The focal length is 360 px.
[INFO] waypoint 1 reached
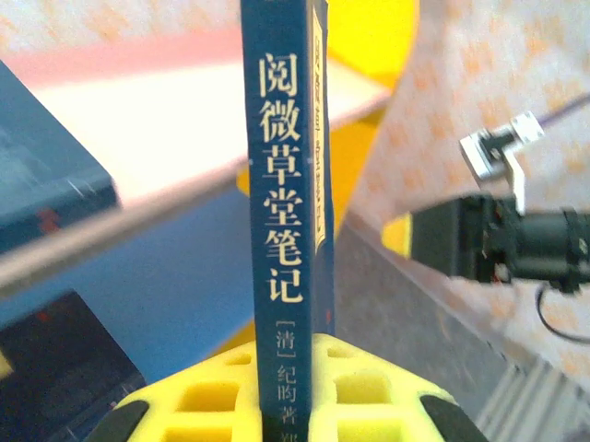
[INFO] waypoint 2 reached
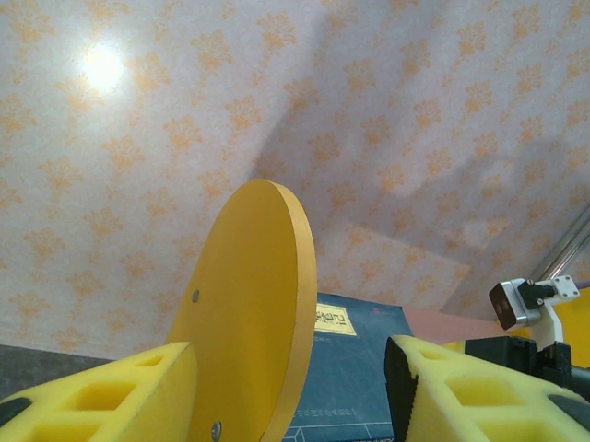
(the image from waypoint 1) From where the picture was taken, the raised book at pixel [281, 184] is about 5.4 centimeters away.
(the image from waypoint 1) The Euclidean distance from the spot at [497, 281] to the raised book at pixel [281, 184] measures 26.3 centimeters.
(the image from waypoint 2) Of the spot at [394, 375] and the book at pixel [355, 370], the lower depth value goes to the spot at [394, 375].
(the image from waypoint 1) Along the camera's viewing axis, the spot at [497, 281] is 26.2 centimeters out.
